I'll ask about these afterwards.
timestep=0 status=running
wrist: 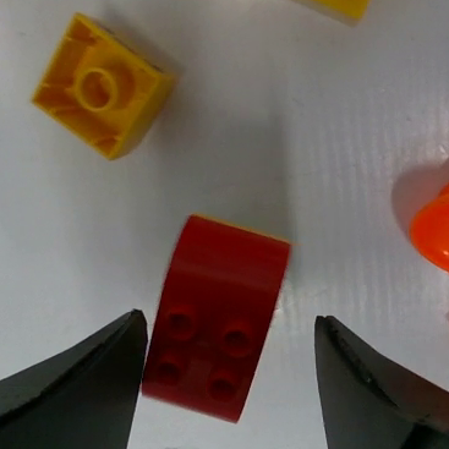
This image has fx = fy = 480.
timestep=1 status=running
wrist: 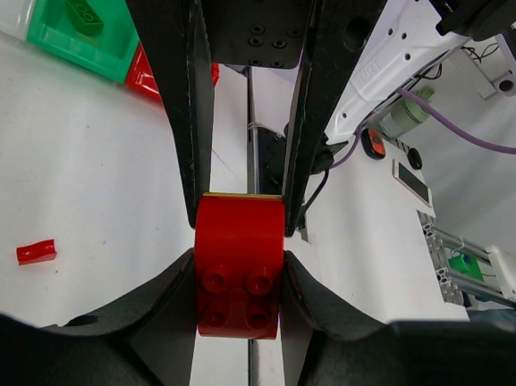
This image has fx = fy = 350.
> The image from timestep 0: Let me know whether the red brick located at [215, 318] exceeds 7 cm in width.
No.
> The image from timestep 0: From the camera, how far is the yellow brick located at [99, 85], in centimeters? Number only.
15.4
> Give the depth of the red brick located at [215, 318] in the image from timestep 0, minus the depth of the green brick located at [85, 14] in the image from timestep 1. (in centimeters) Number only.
-37.9
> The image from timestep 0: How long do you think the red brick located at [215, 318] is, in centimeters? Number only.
5.5
